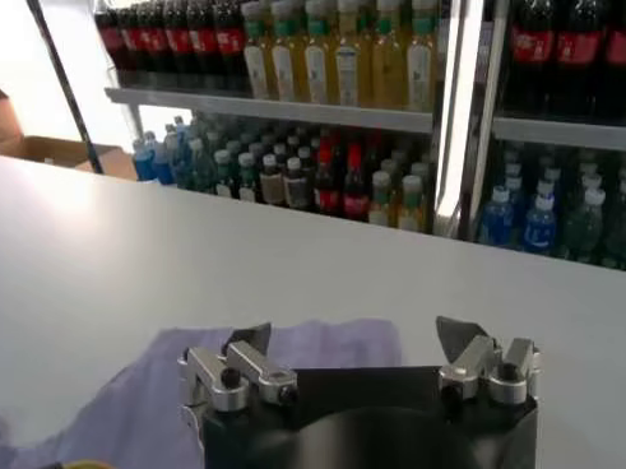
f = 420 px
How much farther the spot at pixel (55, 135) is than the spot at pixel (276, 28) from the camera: 164.4 cm.
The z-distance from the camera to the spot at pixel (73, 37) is 207.3 cm.
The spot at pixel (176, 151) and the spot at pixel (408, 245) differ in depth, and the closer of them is the spot at pixel (408, 245).
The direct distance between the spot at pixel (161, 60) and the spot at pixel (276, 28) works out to 33.9 cm.
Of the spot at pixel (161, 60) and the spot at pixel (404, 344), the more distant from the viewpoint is the spot at pixel (161, 60).
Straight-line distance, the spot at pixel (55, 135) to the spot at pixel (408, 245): 274.0 cm.
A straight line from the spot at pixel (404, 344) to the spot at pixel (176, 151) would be 106.0 cm long.
